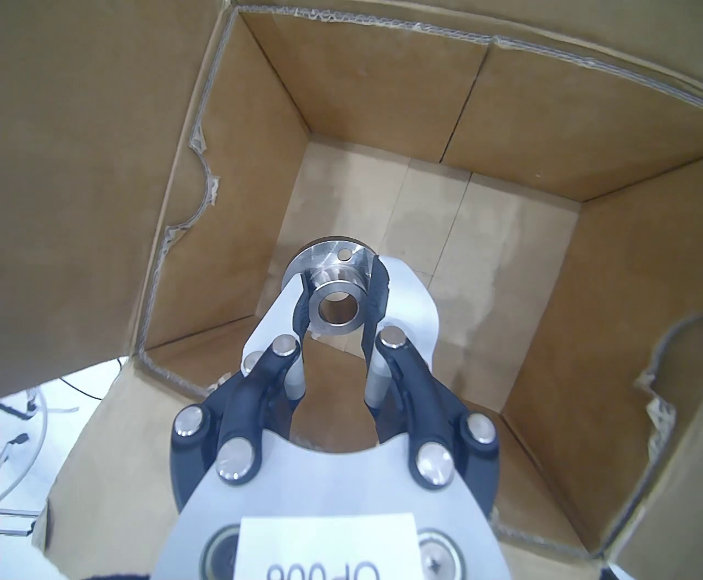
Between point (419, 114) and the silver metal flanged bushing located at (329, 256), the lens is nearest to the silver metal flanged bushing located at (329, 256).
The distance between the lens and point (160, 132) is 0.132 m.
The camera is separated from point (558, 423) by 0.194 m.
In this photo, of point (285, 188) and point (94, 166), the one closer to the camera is point (94, 166).
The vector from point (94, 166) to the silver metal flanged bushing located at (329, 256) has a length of 0.111 m.
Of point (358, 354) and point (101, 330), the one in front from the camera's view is point (101, 330).
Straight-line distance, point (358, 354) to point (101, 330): 0.225 m.
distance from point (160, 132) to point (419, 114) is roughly 0.181 m
